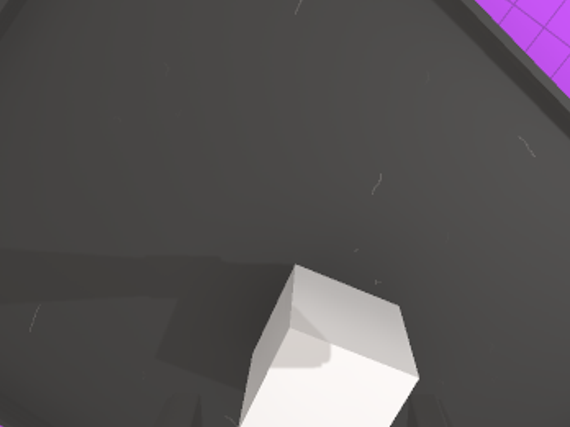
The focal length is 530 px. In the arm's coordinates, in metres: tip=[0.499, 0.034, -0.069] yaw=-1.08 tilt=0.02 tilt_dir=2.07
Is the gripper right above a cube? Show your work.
Cube: pixel (328, 373)
Spot straight below the gripper: (307, 343)
Gap right in the image ≈ 0.006 m
Gap up in the image ≈ -0.010 m
Image right, in the arm's axes = (cos(yaw), sin(yaw)) = (cos(-1.08), sin(-1.08)) = (0.471, -0.882)
Image up, in the arm's axes = (-sin(yaw), cos(yaw)) = (0.882, 0.471)
Move = gap right × image right + gap up × image up = 0.006 × (0.471, -0.882) + (-0.010) × (0.882, 0.471) = (-0.006, -0.010) m
Target = tip + move = (0.499, 0.034) + (-0.006, -0.010) = (0.493, 0.024) m
Distance to move = √((-0.006)² + (-0.010)²) = 0.012 m
Lined up (within 0.02 m)? 0.012 < 0.02, so yes
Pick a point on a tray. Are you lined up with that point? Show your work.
Tray: pixel (244, 148)
Spot straight below the gripper: (307, 343)
Gap right in the image ≈ -0.022 m
Gap up in the image ≈ 0.047 m
Image right, in the arm's axes = (cos(yaw), sin(yaw)) = (cos(-1.08), sin(-1.08)) = (0.471, -0.882)
Image up, in the arm's axes = (-sin(yaw), cos(yaw)) = (0.882, 0.471)
Move = gap right × image right + gap up × image up = -0.022 × (0.471, -0.882) + 0.047 × (0.882, 0.471) = (0.031, 0.042) m
Target = tip + move = (0.499, 0.034) + (0.031, 0.042) = (0.530, 0.076) m
Distance to move = √(0.031² + 0.042²) = 0.052 m
Lined up (within 0.02 m)? 0.052 ≥ 0.02, so no
